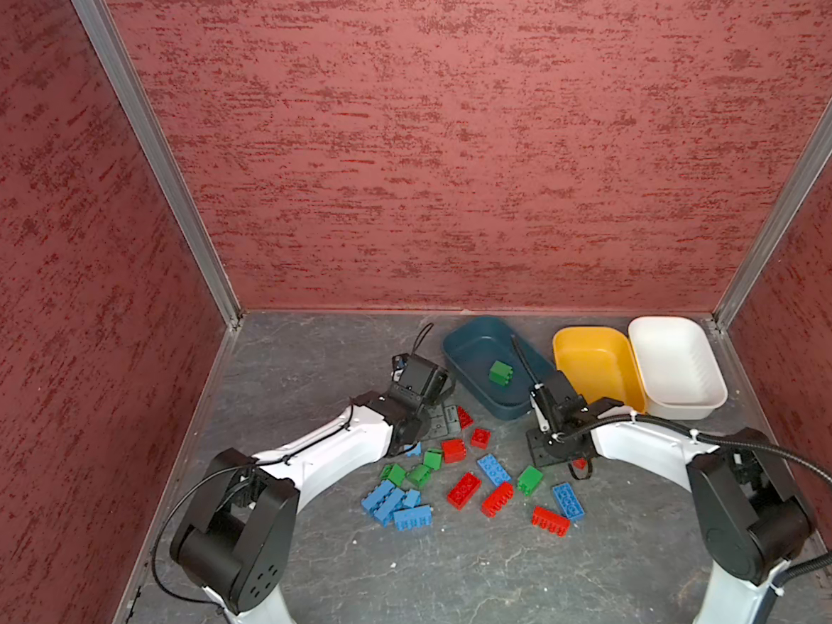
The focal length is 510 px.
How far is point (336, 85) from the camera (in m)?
0.857
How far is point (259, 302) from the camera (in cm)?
127.1
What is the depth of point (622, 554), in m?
0.881
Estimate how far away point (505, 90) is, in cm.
85.6
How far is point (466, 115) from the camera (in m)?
0.888
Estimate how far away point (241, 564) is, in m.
0.471
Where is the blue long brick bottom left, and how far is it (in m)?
(406, 519), 0.890 m
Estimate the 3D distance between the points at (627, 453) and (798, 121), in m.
0.714
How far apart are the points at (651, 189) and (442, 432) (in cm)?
63.0
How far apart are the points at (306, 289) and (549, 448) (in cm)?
71.0
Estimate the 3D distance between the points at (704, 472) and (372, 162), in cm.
77.7
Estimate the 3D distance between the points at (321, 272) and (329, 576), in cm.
66.0
